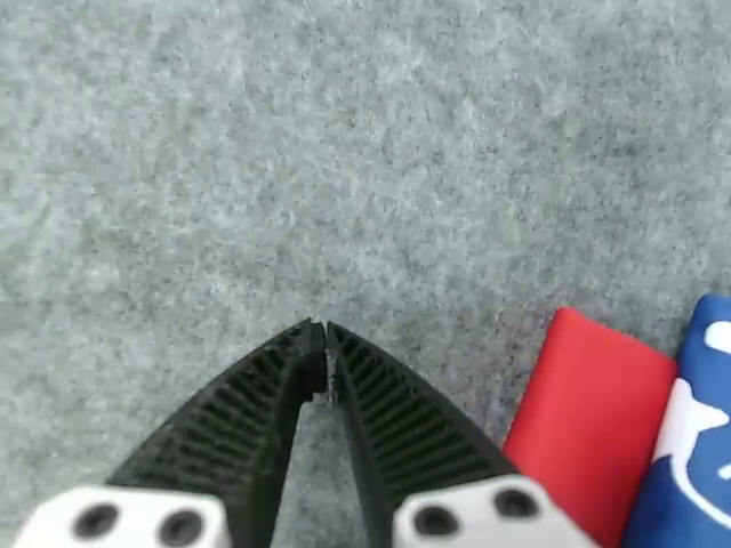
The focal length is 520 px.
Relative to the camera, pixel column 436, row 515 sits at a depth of 0.077 m.
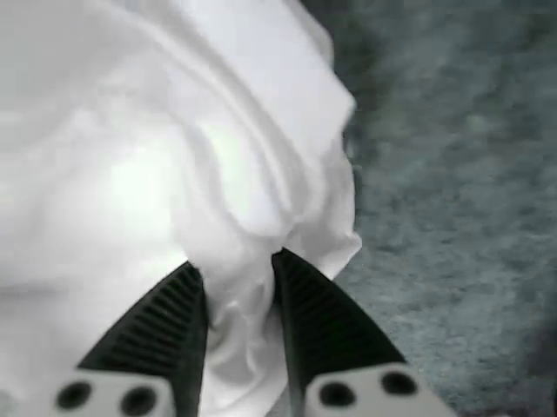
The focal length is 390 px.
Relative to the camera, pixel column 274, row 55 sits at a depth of 0.099 m.
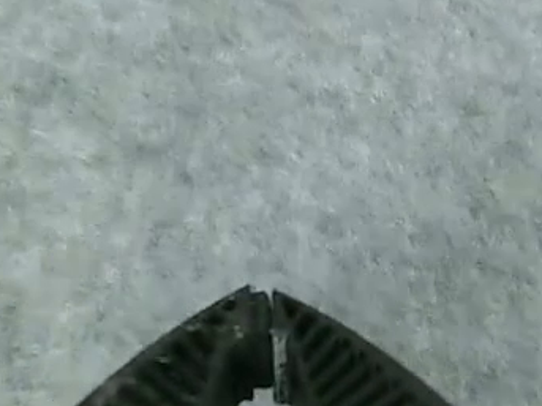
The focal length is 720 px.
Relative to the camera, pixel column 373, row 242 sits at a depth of 0.208 m.
